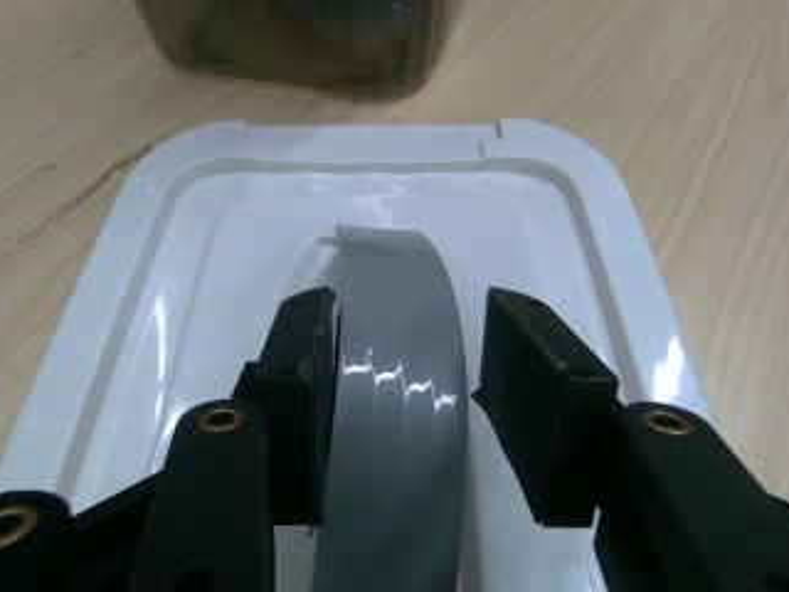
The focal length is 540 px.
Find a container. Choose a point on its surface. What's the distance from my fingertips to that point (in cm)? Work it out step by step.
Where the fingertips would meet: pixel (407, 331), depth: about 11.4 cm
Container: pixel (356, 48), depth: about 20.0 cm
Ahead = object depth - fingertip depth = 20.0 - 11.4 = 8.6 cm
Right of the fingertips: about -1.2 cm
Down from the fingertips: about -10.1 cm
Straight-line distance = sqrt(ahead^2 + right^2 + down^2) = sqrt(8.6^2 + (-1.2)^2 + (-10.1)^2) = 13.3 cm
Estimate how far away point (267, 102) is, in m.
0.224
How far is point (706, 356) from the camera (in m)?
0.152
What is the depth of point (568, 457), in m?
0.074
